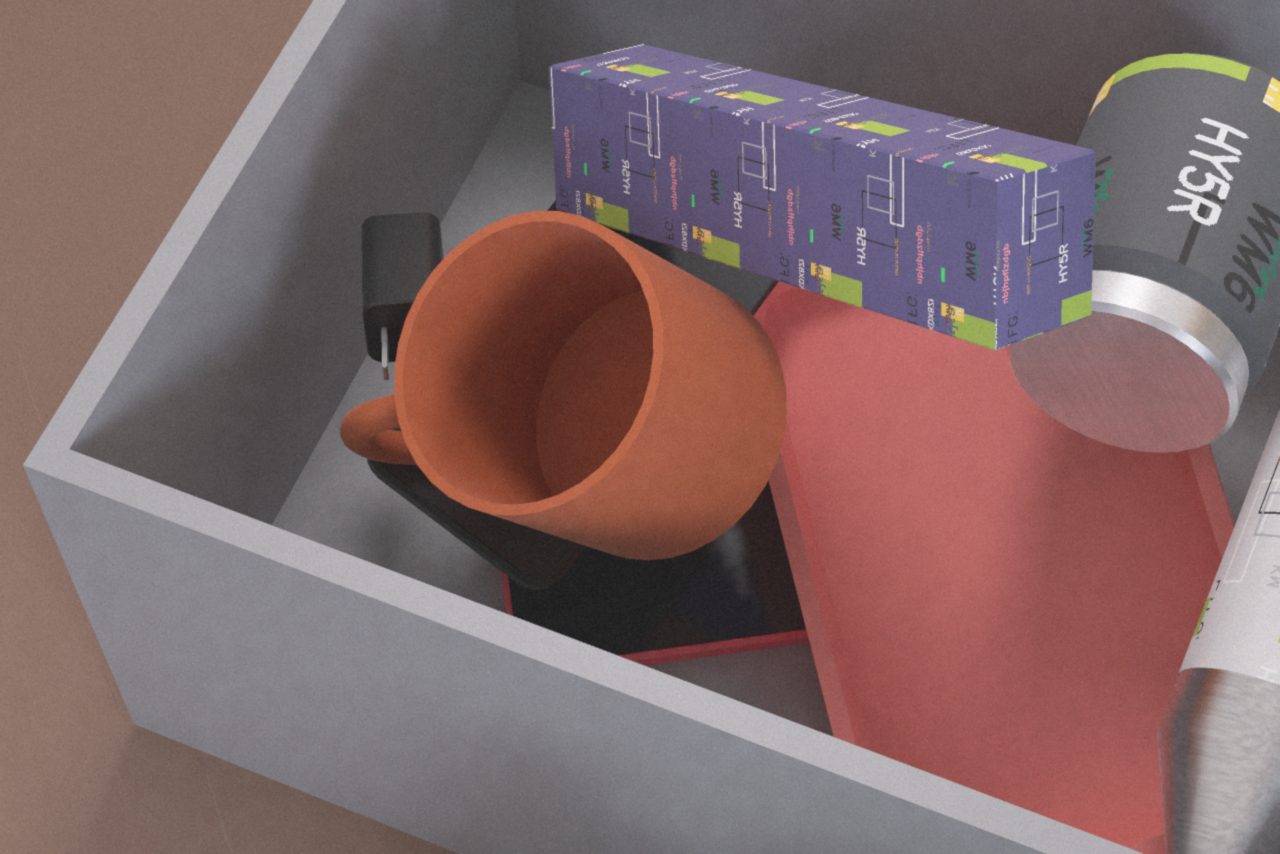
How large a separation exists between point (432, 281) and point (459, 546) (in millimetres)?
166

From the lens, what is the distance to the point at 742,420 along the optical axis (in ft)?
2.394

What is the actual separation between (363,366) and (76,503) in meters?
0.217

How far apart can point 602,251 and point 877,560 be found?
15.8cm

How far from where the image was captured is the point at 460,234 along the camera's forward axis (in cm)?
93.8

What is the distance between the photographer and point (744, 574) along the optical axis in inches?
33.71

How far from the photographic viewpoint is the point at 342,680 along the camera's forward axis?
73.3 cm

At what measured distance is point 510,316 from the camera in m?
0.762

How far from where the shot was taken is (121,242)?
941mm

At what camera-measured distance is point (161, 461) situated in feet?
2.506

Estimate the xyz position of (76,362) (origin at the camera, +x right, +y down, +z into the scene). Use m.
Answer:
(-0.201, -0.023, 0.915)

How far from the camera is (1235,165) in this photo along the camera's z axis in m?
0.735

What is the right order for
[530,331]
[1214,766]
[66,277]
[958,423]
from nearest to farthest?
[1214,766]
[530,331]
[958,423]
[66,277]

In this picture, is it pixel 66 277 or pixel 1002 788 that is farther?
pixel 66 277

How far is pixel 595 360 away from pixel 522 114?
0.683 ft

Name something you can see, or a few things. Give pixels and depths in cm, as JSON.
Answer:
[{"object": "jar", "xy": [1171, 258], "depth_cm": 71.7}, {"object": "box", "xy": [830, 191], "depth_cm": 70.7}]

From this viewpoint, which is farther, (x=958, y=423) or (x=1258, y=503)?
(x=958, y=423)

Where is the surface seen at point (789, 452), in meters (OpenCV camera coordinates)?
(0.049, 0.008, 0.843)
